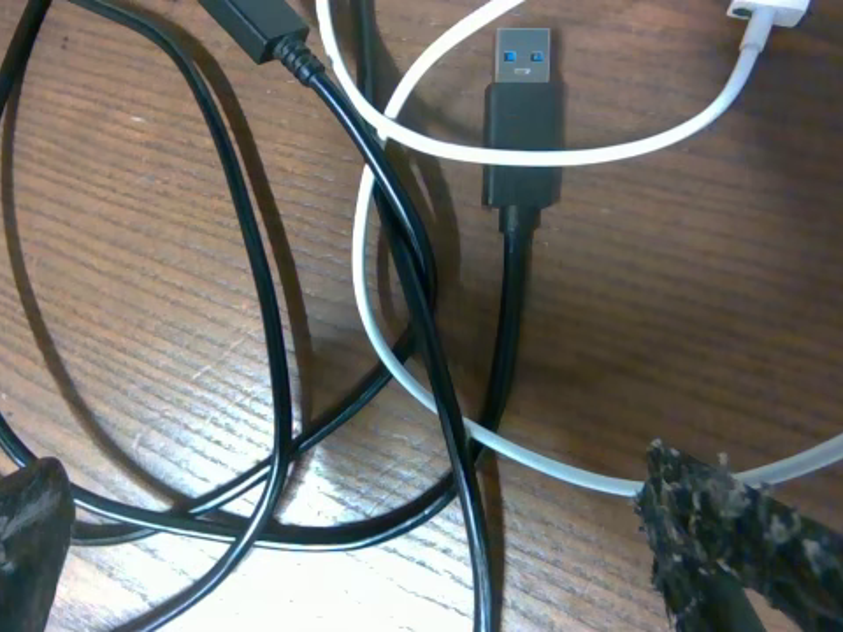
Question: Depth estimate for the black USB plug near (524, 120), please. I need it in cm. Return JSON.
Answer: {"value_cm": 12.7}

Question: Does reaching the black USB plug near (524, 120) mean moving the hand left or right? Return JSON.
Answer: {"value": "right"}

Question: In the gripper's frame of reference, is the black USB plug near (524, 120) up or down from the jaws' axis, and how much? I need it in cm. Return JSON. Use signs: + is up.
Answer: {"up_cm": 5.8}

